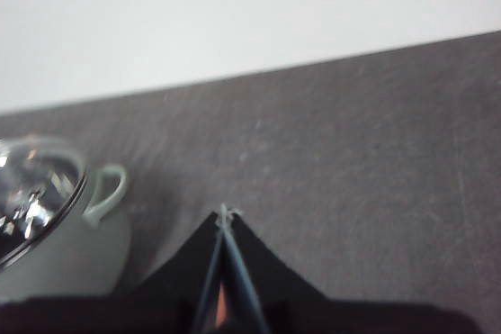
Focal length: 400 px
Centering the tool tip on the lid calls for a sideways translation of 10 inches to the left.
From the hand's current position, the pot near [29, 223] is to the left.
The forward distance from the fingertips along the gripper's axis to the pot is 13 inches.
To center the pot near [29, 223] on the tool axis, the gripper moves 9 inches to the left and 8 inches down.
